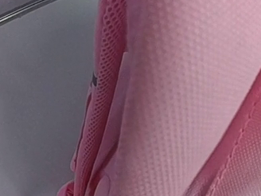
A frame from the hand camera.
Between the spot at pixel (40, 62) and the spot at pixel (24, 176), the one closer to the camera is the spot at pixel (24, 176).
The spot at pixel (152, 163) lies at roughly 7.0 centimeters from the camera.
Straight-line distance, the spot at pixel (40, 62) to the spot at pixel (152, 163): 43.1 centimeters.
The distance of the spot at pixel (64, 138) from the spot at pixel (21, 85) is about 12.3 centimeters.
